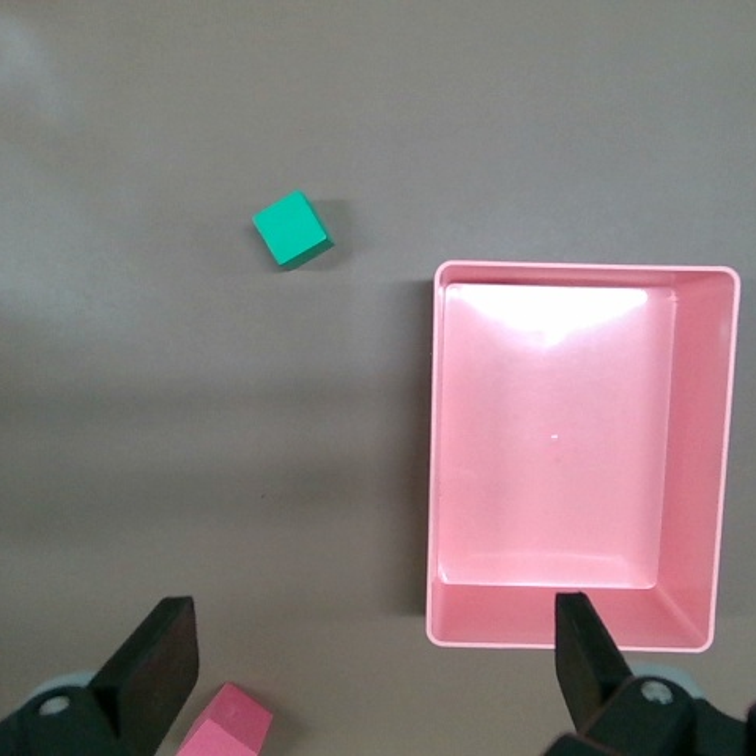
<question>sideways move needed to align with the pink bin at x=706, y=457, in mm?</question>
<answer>Approximately 262 millimetres to the right.</answer>
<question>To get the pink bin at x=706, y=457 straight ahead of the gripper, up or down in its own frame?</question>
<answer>The gripper should go down.</answer>
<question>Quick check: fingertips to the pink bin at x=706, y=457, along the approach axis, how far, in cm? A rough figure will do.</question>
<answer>Looks like 35 centimetres.</answer>
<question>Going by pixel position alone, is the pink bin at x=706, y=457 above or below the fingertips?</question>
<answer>In the shot, the pink bin at x=706, y=457 is above the fingertips.</answer>
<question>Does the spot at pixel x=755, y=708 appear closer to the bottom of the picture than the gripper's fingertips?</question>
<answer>Yes.</answer>
